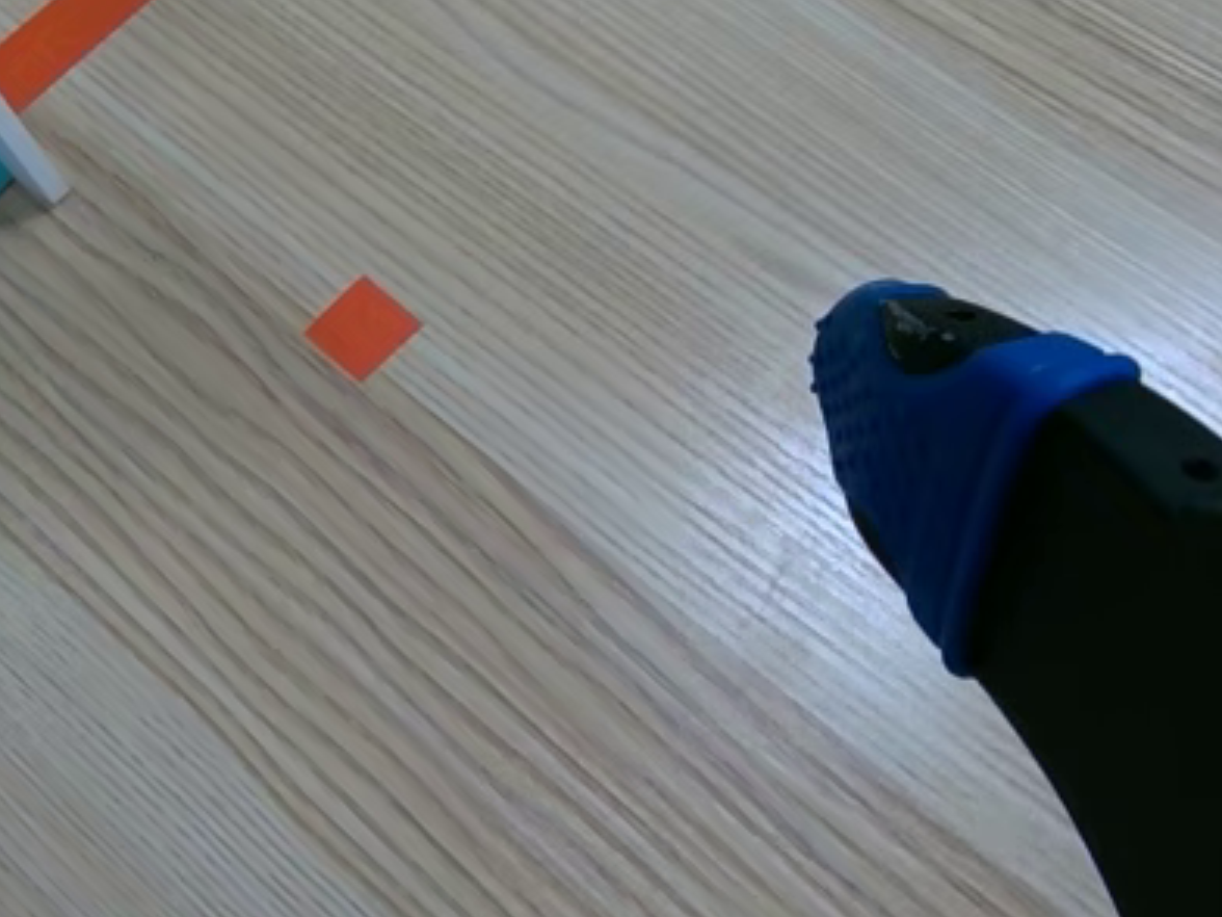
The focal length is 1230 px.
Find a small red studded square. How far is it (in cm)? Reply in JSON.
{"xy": [360, 332], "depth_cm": 28.7}
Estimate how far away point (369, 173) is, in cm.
30.4
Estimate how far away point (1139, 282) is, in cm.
29.4
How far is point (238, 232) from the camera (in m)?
0.297
